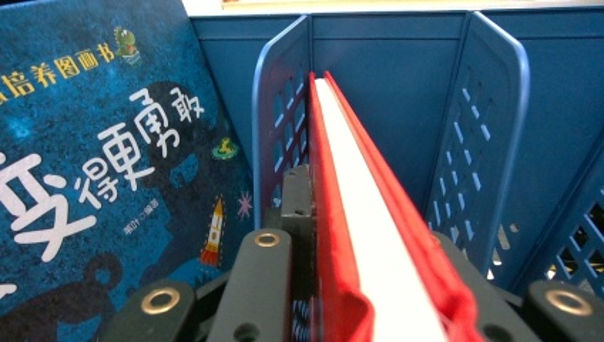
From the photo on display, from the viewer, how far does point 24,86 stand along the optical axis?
103 millimetres

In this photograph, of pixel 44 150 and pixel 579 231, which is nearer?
pixel 44 150

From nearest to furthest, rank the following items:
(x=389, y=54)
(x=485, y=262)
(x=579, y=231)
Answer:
(x=485, y=262), (x=389, y=54), (x=579, y=231)

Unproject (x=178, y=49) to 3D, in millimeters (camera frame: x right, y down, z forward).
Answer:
(-67, -67, 170)

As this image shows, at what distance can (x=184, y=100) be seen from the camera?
0.173 m

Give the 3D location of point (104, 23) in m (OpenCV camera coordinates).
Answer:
(-0.083, -0.063, 0.130)

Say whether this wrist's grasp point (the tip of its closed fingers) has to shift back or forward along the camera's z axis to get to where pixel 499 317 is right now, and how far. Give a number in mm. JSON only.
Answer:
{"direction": "back", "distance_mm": 60}

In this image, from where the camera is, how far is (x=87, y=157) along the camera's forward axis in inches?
4.80

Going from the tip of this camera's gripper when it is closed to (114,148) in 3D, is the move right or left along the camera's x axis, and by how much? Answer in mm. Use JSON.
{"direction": "left", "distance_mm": 89}

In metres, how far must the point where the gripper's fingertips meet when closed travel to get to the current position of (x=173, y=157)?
0.093

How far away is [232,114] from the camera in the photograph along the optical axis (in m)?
0.213

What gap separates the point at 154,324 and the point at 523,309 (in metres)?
0.071

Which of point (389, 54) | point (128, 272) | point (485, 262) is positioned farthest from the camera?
point (389, 54)

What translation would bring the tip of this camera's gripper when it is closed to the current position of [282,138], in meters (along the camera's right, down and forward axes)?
(-0.017, -0.021, 0.026)

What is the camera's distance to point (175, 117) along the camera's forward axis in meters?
0.167

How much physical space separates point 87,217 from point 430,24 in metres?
0.179

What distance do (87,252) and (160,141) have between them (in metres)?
0.060

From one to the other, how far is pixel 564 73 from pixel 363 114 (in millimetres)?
101

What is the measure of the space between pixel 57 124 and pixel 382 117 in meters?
0.159

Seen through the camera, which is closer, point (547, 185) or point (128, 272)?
point (128, 272)

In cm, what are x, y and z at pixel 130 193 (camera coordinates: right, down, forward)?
(-7.7, 1.0, 13.9)

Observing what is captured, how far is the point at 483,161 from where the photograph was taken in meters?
0.115

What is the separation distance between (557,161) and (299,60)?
0.529ft

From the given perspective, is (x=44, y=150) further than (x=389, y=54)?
No

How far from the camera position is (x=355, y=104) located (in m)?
0.187

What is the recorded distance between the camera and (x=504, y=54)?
0.102 m

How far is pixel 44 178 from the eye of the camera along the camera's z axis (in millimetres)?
108
